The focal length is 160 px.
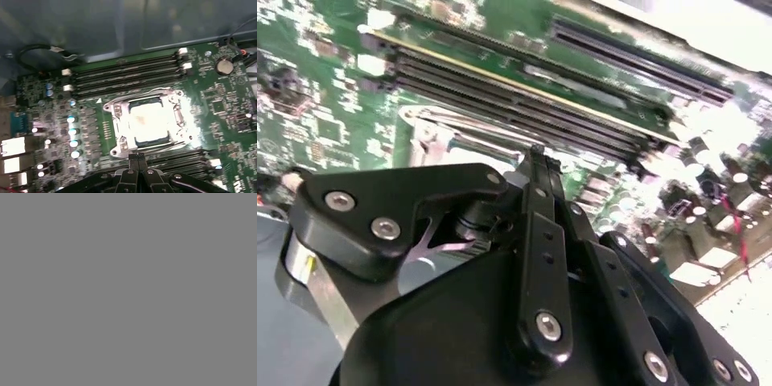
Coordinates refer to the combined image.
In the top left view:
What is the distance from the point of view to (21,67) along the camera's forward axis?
0.178m

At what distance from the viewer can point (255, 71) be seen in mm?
226

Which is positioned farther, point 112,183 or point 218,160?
point 218,160

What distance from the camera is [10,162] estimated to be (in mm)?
163

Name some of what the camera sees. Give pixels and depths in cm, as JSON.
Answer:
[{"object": "green motherboard", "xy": [225, 92], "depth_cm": 20.5}, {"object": "cpu", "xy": [151, 120], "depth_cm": 19.1}, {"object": "metal-framed socket", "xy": [116, 112], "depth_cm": 19.6}]

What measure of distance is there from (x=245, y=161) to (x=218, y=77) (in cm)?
10.7

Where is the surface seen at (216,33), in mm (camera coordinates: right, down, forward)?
(115, -83, 204)

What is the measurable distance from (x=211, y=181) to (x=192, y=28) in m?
0.172

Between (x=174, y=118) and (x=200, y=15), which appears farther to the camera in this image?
(x=174, y=118)

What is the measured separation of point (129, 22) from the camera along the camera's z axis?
0.495ft

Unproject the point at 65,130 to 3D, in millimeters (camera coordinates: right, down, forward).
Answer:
(-77, 39, 196)

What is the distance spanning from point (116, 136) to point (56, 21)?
0.440ft

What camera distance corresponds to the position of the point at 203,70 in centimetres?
21.1

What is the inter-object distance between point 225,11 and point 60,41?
0.566ft

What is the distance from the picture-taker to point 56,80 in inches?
8.24

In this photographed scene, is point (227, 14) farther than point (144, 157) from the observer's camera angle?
Yes

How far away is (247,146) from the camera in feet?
0.630

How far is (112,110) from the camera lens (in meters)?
0.198
